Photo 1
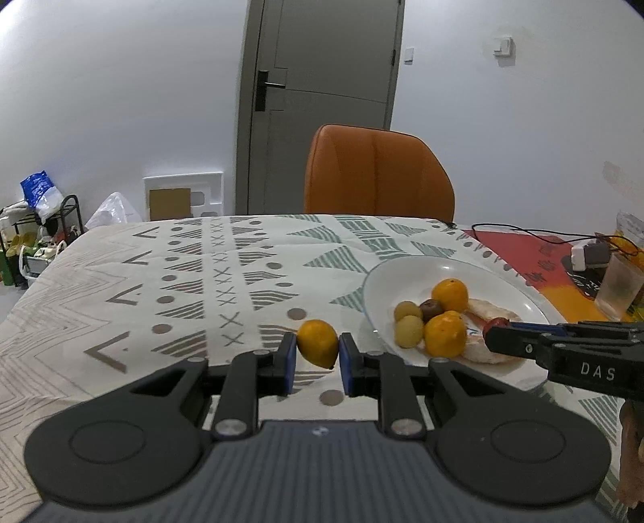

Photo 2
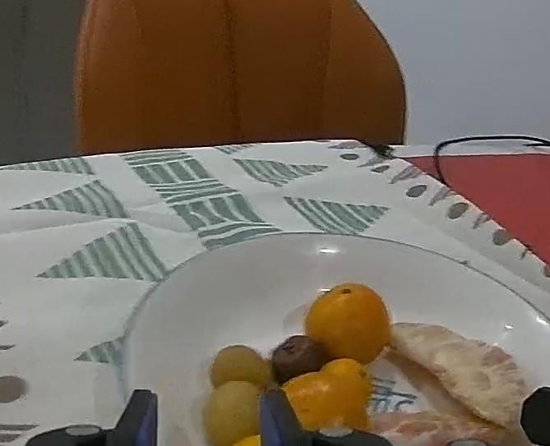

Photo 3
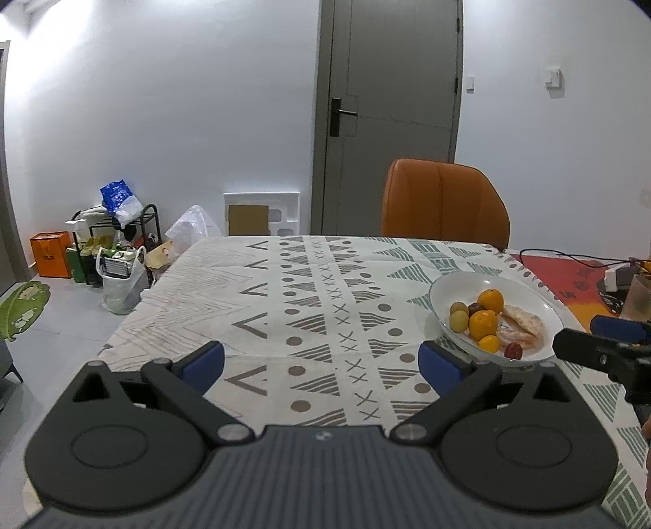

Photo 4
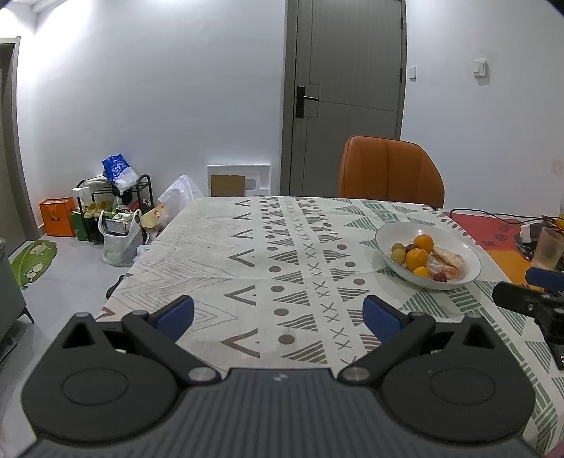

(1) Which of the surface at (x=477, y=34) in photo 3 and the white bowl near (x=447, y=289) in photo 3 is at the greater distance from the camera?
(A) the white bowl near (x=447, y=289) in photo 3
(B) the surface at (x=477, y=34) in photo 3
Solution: B
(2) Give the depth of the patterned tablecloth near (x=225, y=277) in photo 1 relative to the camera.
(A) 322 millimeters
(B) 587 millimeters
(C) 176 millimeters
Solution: A
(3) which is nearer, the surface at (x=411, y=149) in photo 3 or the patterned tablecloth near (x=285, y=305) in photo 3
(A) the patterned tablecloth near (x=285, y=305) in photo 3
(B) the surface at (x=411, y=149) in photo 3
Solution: A
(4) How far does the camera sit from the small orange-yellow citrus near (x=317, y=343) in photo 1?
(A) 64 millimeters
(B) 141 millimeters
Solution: B
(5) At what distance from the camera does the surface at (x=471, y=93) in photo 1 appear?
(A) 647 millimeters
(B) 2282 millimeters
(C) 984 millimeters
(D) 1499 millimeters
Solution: C
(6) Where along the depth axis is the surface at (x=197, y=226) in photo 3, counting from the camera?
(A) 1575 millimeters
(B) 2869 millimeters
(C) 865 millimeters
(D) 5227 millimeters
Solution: A
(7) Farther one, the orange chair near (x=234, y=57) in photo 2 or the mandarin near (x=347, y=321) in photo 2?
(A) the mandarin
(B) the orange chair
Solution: B
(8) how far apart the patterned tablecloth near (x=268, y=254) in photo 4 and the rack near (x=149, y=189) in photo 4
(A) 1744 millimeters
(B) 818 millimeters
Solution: A
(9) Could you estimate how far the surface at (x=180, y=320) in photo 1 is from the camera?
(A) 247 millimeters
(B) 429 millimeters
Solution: A
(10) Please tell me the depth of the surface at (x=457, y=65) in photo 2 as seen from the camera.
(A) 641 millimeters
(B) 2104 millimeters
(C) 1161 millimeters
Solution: C
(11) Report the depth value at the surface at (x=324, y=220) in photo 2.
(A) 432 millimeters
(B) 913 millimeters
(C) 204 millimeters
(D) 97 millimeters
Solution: A
